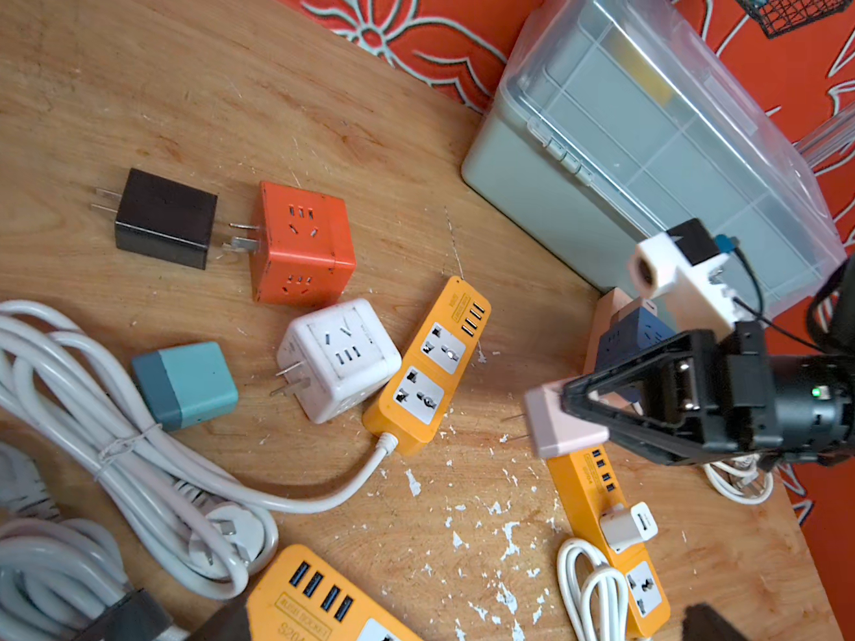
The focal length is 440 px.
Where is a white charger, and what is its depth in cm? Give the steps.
Location: (338, 358)
Edge pixels: (286, 385), (383, 327)
Size in the image = √((383 − 286)² + (385 − 327)²) = 113 px
Physical size ≈ 7.6 cm
Depth = focal length × physical size ÷ size in the image = 440 × 7.6 ÷ 113 = 29.6 cm
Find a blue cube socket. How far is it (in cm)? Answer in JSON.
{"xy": [187, 382], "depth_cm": 25.2}
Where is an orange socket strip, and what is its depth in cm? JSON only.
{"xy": [321, 628], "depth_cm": 23.6}
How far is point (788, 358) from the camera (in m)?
0.25
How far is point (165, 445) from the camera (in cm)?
22.9
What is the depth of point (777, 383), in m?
0.23
